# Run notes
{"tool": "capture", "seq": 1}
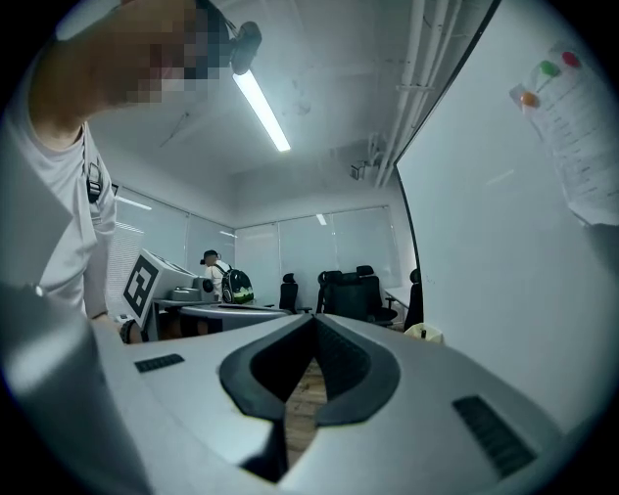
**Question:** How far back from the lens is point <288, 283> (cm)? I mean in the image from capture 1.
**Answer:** 273 centimetres

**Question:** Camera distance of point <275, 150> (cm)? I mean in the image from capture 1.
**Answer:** 259 centimetres

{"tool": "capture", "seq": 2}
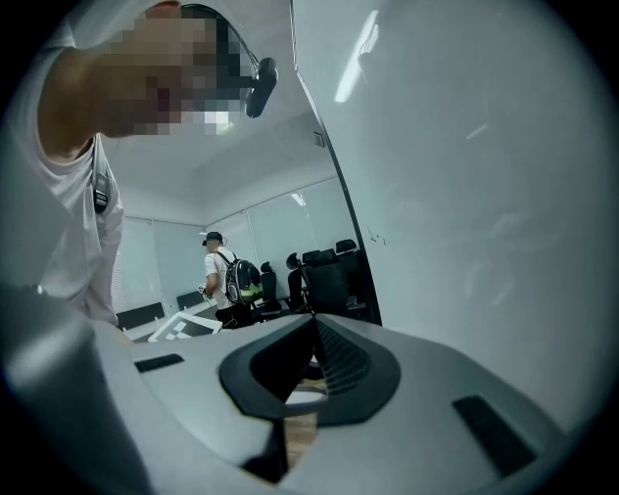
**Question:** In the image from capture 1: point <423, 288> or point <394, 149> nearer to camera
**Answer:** point <423, 288>

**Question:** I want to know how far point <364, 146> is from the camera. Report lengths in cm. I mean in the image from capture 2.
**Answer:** 15 centimetres

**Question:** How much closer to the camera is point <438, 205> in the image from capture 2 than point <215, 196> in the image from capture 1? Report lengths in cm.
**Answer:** 264 centimetres

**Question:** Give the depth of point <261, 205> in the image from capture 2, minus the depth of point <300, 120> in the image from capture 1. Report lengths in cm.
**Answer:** 65 centimetres

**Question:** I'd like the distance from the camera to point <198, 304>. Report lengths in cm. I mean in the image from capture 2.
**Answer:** 229 centimetres

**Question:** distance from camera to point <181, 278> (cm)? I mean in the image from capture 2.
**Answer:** 215 centimetres

